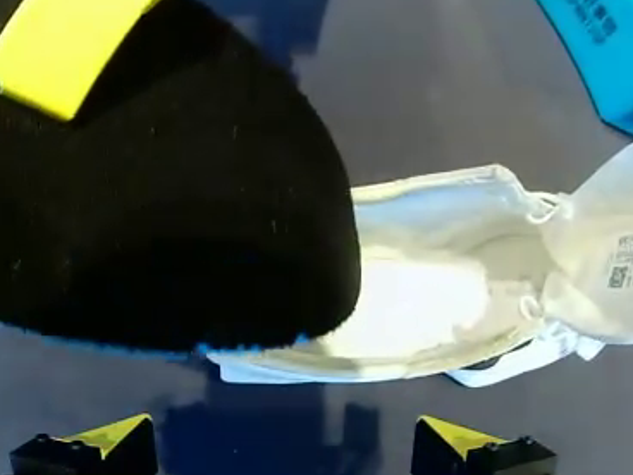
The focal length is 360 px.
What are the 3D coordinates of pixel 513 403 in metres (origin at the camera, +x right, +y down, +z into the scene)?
(0.142, 0.110, 0.208)

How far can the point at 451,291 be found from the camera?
21.3cm

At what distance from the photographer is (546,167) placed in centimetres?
26.8

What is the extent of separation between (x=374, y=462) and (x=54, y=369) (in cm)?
21.7

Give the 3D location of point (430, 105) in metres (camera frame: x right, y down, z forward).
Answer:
(0.091, -0.107, 0.267)

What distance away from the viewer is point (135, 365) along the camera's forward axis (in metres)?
0.189

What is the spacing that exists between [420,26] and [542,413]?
34.7cm

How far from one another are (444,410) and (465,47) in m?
0.316

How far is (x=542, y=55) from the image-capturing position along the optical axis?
0.319 metres

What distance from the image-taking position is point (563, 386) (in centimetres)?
21.6

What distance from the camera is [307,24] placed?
280 mm

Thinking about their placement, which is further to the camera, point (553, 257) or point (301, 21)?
point (301, 21)

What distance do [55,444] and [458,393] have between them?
0.220 m

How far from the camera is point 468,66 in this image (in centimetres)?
28.9

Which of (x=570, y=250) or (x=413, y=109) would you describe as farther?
(x=413, y=109)

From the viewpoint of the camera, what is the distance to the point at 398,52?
28.1 cm

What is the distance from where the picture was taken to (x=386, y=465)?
0.620 feet

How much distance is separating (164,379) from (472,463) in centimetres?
18.0

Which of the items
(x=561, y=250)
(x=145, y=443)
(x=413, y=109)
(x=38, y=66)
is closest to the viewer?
(x=38, y=66)

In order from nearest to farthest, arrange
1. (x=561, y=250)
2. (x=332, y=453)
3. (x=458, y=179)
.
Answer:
(x=458, y=179) < (x=561, y=250) < (x=332, y=453)

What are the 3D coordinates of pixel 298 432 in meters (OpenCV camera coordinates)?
(-0.009, 0.114, 0.190)

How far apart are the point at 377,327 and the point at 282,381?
0.207 feet
